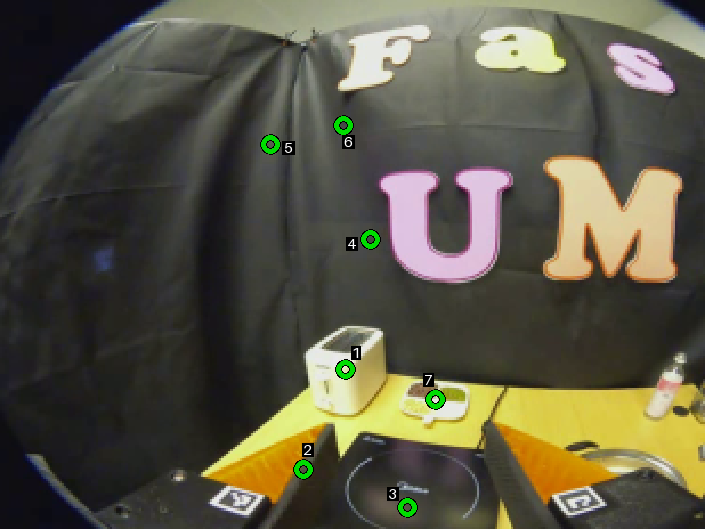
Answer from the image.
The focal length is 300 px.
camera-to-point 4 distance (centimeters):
70
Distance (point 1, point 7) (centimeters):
23
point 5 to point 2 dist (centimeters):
84
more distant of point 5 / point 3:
point 5
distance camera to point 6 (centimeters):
69
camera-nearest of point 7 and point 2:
point 2
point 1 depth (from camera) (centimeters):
53
